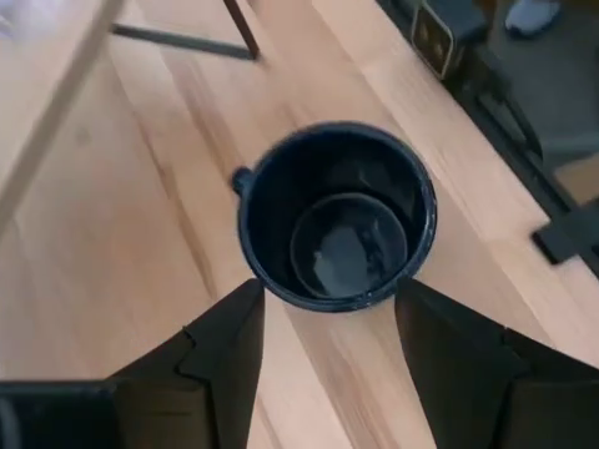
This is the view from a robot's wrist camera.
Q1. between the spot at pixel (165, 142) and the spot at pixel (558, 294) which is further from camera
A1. I'd go with the spot at pixel (165, 142).

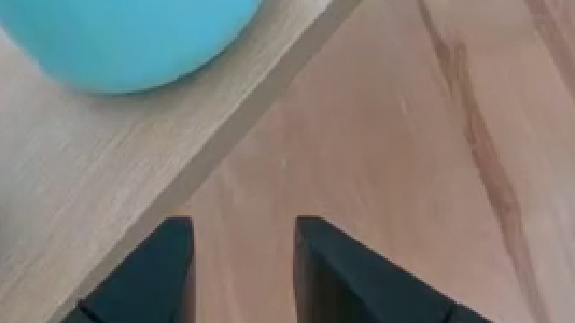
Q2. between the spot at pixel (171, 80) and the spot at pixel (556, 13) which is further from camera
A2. I'd go with the spot at pixel (556, 13).

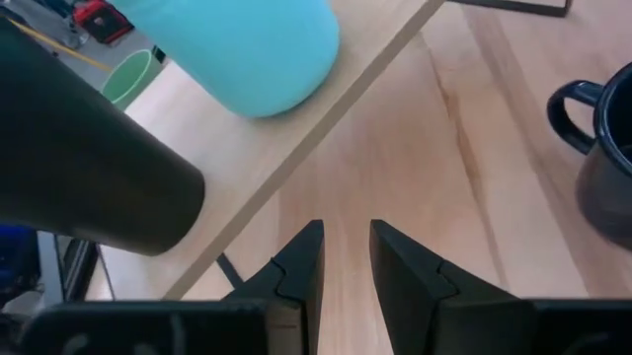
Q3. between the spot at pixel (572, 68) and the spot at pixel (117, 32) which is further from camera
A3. I'd go with the spot at pixel (117, 32).

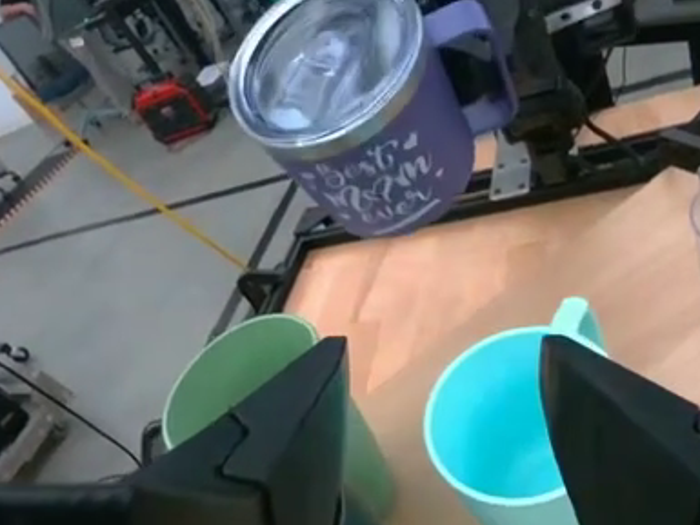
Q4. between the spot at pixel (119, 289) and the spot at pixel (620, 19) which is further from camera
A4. I'd go with the spot at pixel (119, 289).

